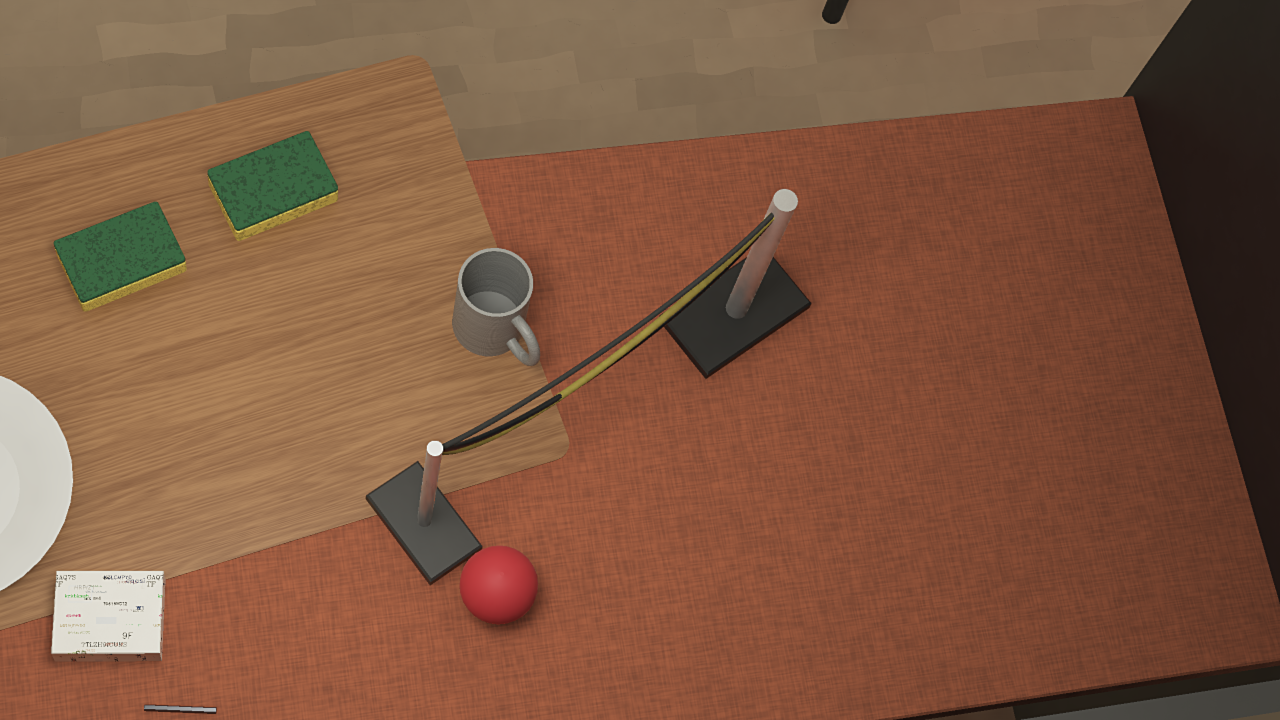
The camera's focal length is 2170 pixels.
**Question:** camera to the box near [108, 616] distance pls
**Answer:** Roughly 1.79 metres from the viewpoint.

**Question:** How far from the camera would you say the surface at [538, 116] is?
**Answer:** I'd say 2.91 metres.

**Question:** depth from camera for the sponge near [120, 256]
**Answer:** It's 1.91 metres away.

**Question:** Looking at this photo, what's the depth of the surface at [166, 251]?
**Answer:** Close to 1.92 metres.

**Question:** In terms of distance from the camera, does the surface at [837, 32] exceed the surface at [764, 310]? Yes or no?
**Answer:** yes

**Question:** Range to the surface at [529, 292]?
**Answer:** Somewhere near 1.88 metres.

**Question:** depth of the ball near [498, 584]
**Answer:** 1.81 metres, roughly.

**Question:** The surface at [536, 148] and the surface at [469, 287]: which is further from the camera?
**Answer:** I'd go with the surface at [536, 148].

